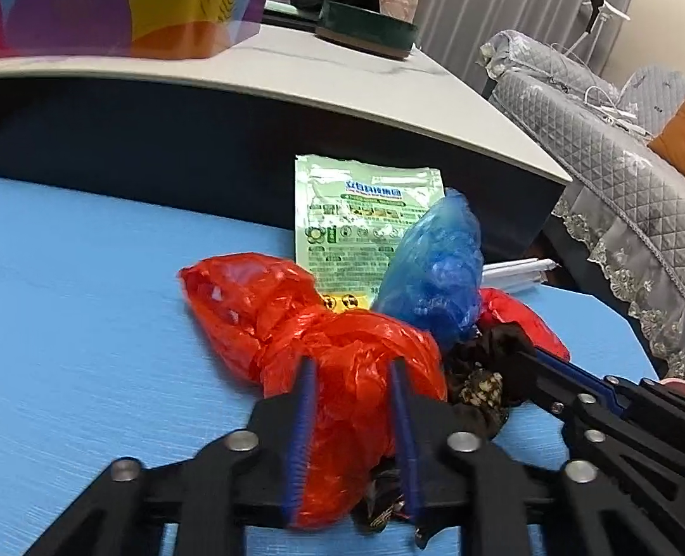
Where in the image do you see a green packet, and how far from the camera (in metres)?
(354,212), 0.226 metres

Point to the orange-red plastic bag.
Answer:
(291, 320)

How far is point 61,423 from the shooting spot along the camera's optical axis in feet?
0.442

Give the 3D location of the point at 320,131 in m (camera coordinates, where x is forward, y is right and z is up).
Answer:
(0.235, -0.014, 0.093)

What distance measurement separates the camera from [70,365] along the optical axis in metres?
0.156

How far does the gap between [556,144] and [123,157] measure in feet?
3.699

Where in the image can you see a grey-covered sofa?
(672, 173)

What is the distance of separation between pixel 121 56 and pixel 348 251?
224 millimetres

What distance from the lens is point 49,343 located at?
15.9 cm

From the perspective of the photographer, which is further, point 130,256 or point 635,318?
point 635,318

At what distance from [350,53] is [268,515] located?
472mm

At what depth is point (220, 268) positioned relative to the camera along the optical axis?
0.183 m

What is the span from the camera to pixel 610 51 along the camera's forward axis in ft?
5.291

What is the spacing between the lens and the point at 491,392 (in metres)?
0.171

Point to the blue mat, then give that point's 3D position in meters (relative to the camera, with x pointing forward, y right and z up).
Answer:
(38, 332), at (0.161, -0.163, -0.030)

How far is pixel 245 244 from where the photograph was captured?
255 millimetres

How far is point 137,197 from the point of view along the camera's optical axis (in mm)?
258

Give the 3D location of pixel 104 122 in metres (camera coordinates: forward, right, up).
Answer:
(0.219, -0.166, 0.106)

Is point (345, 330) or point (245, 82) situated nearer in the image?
point (345, 330)

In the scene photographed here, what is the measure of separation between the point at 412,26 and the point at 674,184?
663 millimetres

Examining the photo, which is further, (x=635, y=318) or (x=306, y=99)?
(x=635, y=318)
